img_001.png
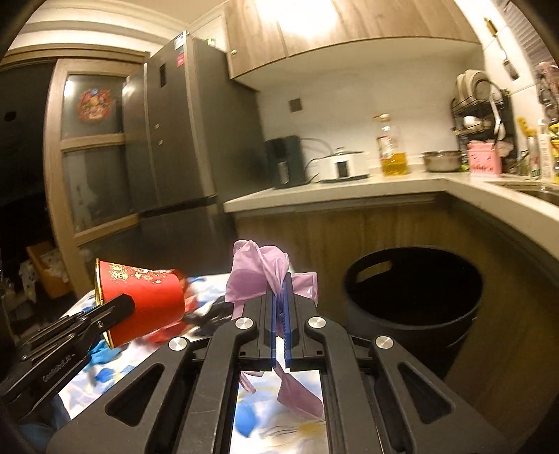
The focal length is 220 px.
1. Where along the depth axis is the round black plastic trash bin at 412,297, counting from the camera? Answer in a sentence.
The round black plastic trash bin at 412,297 sits about 35.0 cm away.
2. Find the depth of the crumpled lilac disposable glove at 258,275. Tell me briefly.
I'd estimate 12.5 cm.
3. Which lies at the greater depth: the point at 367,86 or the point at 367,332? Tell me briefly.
The point at 367,86 is deeper.
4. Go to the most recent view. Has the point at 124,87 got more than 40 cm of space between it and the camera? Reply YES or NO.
YES
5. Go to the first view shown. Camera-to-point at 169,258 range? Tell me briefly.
It's 118.1 cm away.
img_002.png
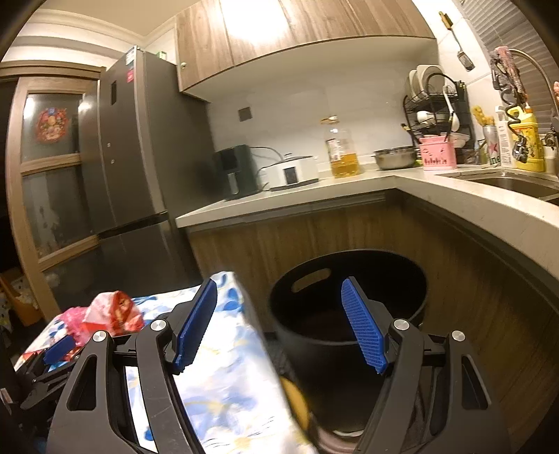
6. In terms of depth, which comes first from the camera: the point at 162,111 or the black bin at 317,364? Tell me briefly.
The black bin at 317,364 is the nearer one.
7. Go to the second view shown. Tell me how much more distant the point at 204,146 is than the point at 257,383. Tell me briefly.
That's about 107.3 cm.
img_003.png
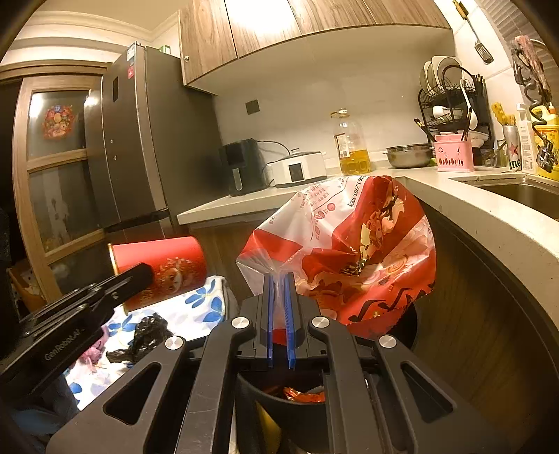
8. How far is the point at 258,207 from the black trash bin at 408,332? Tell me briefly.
Around 70.5 cm.
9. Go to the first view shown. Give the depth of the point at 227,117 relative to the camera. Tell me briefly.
The depth is 105.6 cm.
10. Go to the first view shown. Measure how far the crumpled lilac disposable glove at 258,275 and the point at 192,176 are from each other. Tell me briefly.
That's roughly 92.1 cm.
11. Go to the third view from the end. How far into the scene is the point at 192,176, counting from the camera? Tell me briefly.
Depth: 91.9 cm.
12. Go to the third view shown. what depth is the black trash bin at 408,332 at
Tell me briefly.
Approximately 17.9 cm.
